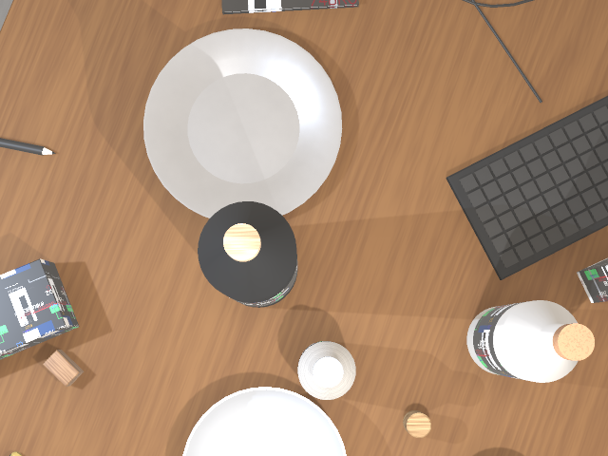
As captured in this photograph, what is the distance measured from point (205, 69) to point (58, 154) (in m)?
0.193

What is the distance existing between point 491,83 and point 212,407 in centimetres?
48.2

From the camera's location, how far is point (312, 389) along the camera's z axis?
980 mm

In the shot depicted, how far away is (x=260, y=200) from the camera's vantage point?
1092 mm

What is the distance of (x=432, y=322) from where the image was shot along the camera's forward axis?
1.090 metres

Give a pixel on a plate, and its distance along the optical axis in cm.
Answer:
(242,123), 111.1 cm

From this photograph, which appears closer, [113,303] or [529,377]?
[529,377]

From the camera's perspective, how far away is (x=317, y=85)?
110.4cm

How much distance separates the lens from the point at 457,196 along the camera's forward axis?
1.094 m

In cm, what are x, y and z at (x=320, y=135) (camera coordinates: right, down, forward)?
(1.9, -10.4, 110.0)

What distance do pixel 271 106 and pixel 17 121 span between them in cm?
29.0

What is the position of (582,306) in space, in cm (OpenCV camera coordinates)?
(31.2, 8.8, 109.3)

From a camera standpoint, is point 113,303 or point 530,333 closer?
point 530,333

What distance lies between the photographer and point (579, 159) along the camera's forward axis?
3.599 feet

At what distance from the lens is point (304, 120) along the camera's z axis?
1.109 m

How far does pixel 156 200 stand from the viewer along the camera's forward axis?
1105mm

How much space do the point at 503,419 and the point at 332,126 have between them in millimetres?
377

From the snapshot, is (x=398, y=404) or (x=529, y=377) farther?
(x=398, y=404)
